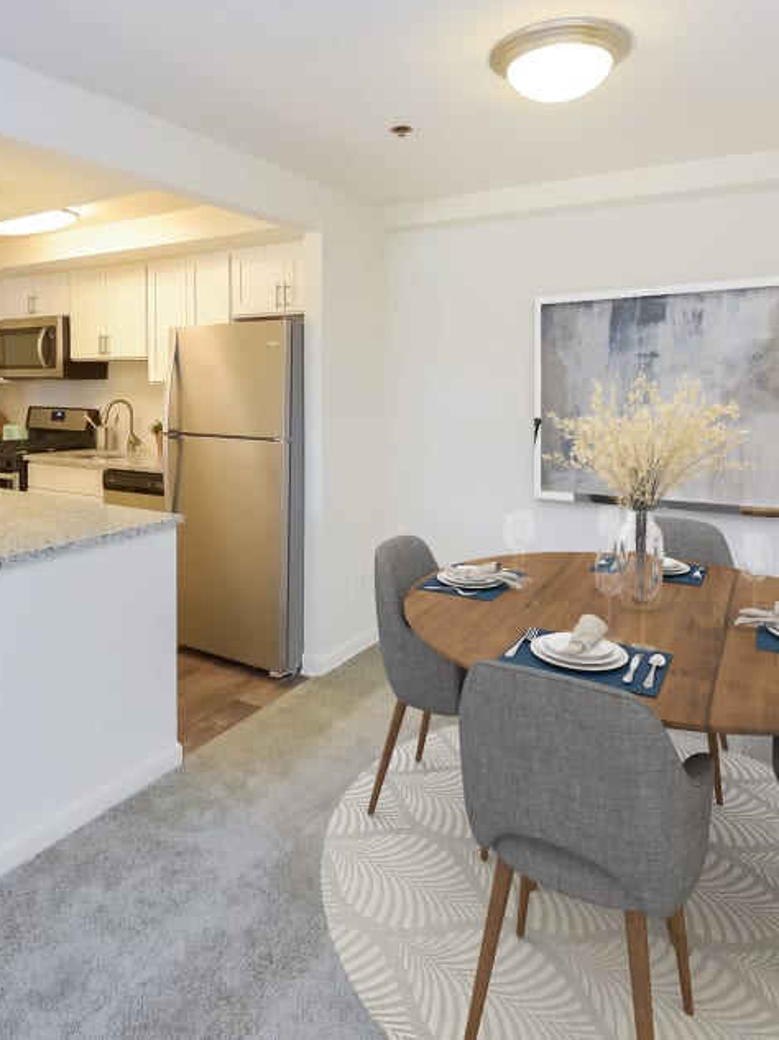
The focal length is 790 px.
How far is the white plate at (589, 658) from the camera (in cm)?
176.7
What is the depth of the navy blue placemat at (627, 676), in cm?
172.6
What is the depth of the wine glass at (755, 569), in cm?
221.1
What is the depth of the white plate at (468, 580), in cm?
243.4
